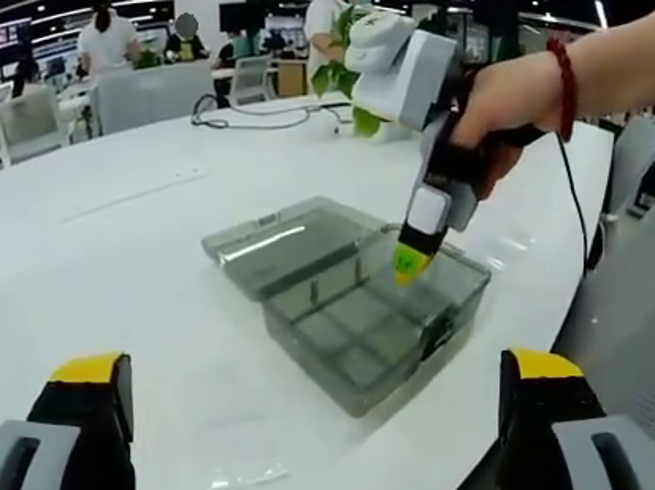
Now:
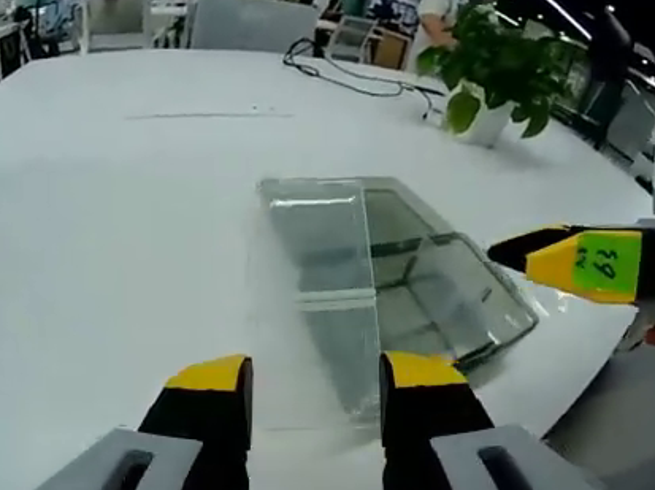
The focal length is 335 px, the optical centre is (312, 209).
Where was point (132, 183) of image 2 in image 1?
[90, 276]
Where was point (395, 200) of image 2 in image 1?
[326, 215]
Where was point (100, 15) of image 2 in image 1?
[13, 123]
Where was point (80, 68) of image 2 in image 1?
[8, 183]
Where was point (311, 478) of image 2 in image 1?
[337, 476]
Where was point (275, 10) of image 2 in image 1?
[171, 74]
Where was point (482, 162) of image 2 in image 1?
[400, 155]
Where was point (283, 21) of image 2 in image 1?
[181, 83]
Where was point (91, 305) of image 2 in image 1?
hidden
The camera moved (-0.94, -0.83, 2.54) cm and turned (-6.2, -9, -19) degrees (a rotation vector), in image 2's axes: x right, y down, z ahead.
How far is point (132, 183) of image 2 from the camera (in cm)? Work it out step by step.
In image 1: (90, 276)
Lens distortion: too large to triangulate
Depth by eye ≈ 32.7 cm
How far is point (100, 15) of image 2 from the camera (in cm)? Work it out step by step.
In image 1: (13, 123)
Lens distortion: too large to triangulate
Depth by eye ≈ 138.9 cm
